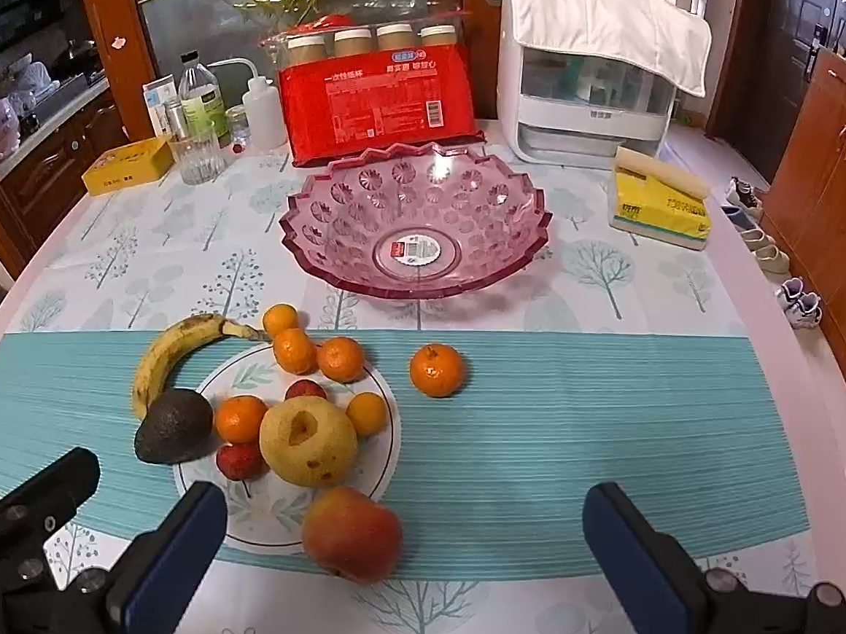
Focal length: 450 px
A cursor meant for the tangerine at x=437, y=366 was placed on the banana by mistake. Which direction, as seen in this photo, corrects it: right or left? right
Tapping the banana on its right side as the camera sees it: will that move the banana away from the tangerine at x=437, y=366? yes
